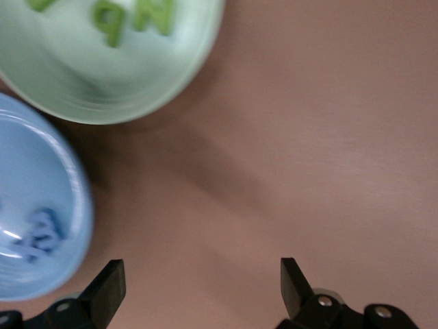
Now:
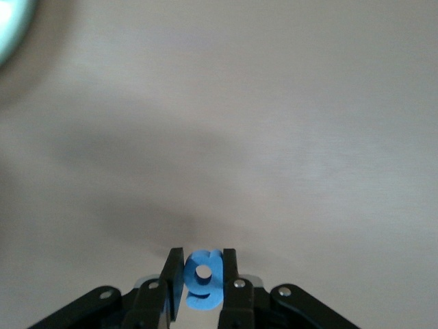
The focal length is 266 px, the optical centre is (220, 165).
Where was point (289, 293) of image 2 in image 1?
on the gripper
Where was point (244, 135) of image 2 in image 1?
[397, 212]
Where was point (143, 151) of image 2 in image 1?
[304, 205]
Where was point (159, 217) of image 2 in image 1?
[301, 260]
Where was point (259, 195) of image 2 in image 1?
[393, 263]
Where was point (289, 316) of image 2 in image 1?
on the gripper
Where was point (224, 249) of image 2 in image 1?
on the gripper
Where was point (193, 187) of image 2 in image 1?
[338, 244]
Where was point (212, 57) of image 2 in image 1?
[392, 140]
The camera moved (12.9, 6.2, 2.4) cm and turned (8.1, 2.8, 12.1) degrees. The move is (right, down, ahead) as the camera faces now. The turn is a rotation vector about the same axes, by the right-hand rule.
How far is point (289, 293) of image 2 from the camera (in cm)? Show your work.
Match in image 1: it moves with the camera, so can't triangulate
Estimated depth ≈ 10.6 cm
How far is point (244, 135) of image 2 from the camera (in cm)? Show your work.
Match in image 1: (397, 212)
Lens distortion: small
Without the rotation = (397, 212) rotated by (-8.1, -2.8, -12.1) degrees = (393, 212)
Disparity in x = 393 - 244 = 149 px
Pixels from centre = 393 - 220 = 173 px
Depth = (focal length × move right - pixels from centre × move ahead) / disparity = (266 × 12.9 - 173 × 2.4) / 149 = (3431.4 - 415.2) / 149 = 3016.2 / 149 = 20.2 cm
